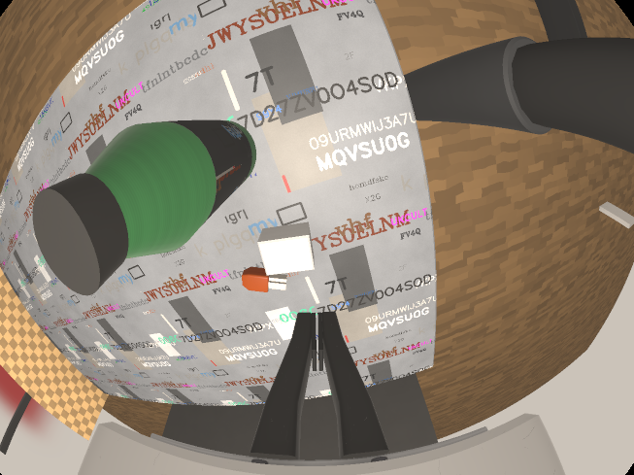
Is the bottle near column 147, row 194 set back farther from the camera than the block near column 286, row 249? True or false?
False
I want to know how far the block near column 286, row 249 is from the bottle near column 147, row 194. (in inches)
4.6
what is distance of the point at column 267, row 273 to the camera
(in inches)
6.9
